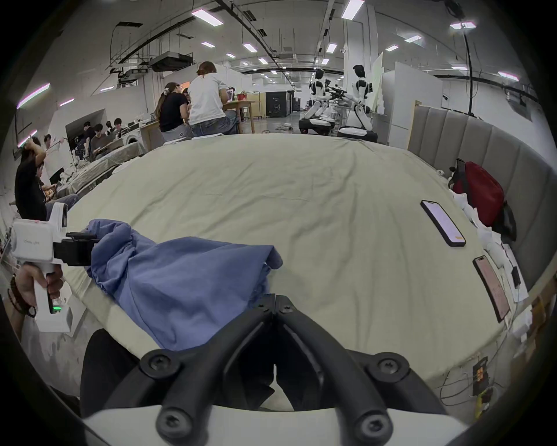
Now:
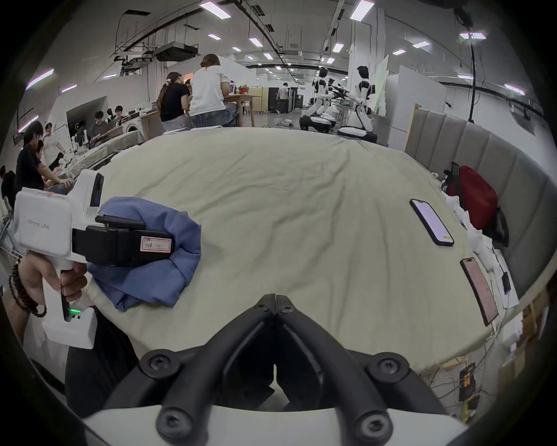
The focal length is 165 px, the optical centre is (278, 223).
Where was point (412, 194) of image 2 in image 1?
[422, 196]
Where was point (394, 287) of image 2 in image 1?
[415, 293]
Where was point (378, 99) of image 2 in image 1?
[376, 97]
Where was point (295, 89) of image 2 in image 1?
[292, 92]
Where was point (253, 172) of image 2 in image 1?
[262, 181]
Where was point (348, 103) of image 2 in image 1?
[347, 103]
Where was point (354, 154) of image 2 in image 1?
[360, 156]
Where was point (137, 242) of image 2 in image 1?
moved
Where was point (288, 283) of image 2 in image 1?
[313, 300]
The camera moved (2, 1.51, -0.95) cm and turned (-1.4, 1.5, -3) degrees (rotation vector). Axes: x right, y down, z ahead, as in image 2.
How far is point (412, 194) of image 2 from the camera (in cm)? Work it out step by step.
In image 1: (422, 196)
Lens distortion: too large to triangulate
Depth ≈ 38.4 cm
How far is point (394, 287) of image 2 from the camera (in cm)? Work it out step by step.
In image 1: (415, 293)
Lens distortion: too large to triangulate
Depth ≈ 17.9 cm
